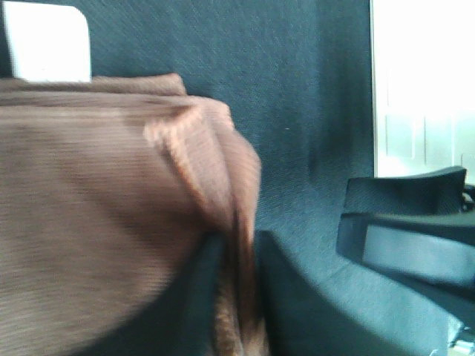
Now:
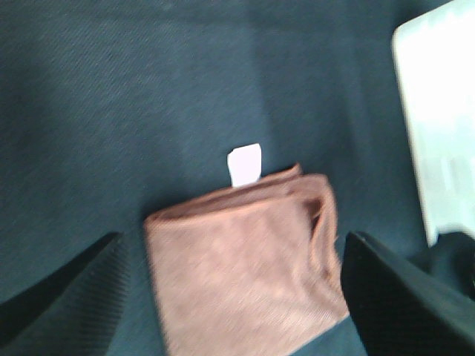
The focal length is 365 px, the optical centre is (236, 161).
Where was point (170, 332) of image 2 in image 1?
out of view
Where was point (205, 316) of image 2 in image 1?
out of view
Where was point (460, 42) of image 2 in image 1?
out of view
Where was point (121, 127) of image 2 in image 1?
out of view
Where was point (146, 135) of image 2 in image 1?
out of view
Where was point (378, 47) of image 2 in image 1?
out of view
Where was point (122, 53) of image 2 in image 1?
out of view
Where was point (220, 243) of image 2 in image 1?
out of view
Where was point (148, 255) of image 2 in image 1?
out of view
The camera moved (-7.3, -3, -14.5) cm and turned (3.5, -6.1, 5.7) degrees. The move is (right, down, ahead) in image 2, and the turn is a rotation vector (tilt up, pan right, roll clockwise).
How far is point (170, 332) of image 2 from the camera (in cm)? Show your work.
Match in image 1: out of view, so can't triangulate
Depth ~ 24.9 cm
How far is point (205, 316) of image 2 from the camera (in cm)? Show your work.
Match in image 1: out of view, so can't triangulate
Depth ~ 26.6 cm
